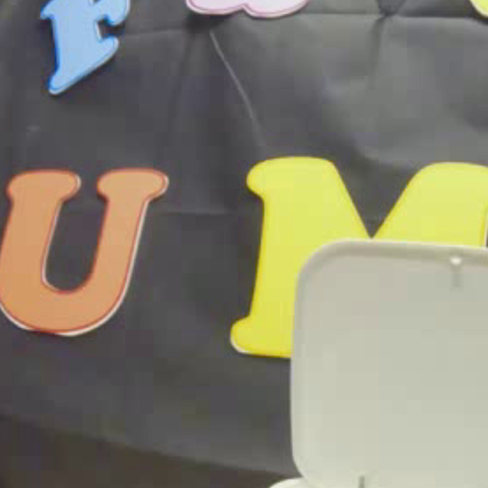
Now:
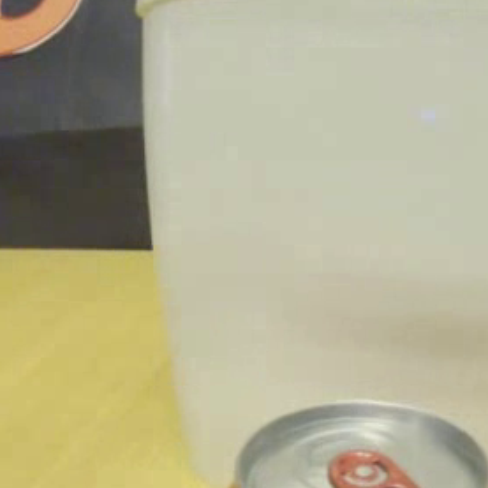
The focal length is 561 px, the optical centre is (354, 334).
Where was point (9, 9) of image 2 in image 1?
[55, 277]
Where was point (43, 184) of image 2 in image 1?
[87, 477]
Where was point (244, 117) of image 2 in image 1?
out of view
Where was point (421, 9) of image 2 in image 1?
out of view
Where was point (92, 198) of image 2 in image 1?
out of view
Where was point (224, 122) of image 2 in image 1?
out of view
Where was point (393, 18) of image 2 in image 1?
out of view
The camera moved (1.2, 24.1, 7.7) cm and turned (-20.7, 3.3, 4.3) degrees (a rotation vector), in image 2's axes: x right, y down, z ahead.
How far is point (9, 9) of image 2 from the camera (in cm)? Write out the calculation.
Same point in image 1: (55, 277)
Lens distortion: too large to triangulate
Estimated depth ≈ 58.7 cm
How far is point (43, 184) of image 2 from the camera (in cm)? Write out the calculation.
Same point in image 1: (87, 477)
Lens distortion: too large to triangulate
Estimated depth ≈ 68.4 cm
